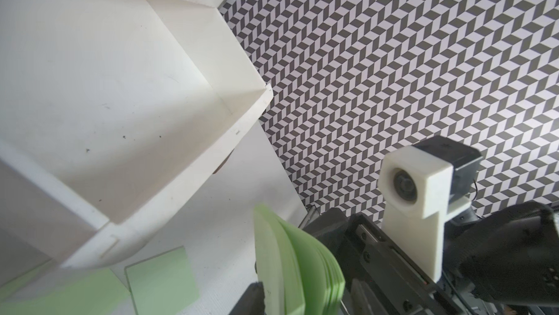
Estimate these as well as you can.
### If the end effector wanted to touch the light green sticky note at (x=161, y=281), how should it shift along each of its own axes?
Left: 0.193 m, then down: 0.177 m, then forward: 0.130 m

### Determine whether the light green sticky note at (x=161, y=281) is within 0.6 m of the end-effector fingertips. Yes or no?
Yes

